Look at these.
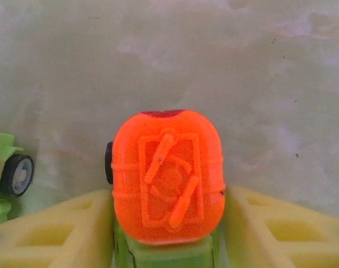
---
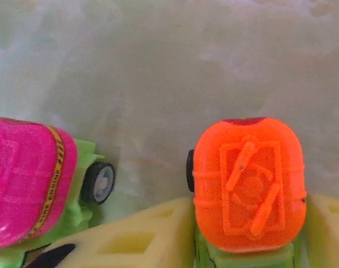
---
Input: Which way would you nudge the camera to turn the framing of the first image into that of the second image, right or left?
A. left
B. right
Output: A
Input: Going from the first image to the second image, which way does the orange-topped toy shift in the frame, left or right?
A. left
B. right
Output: B
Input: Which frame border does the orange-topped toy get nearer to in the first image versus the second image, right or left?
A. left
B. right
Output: A
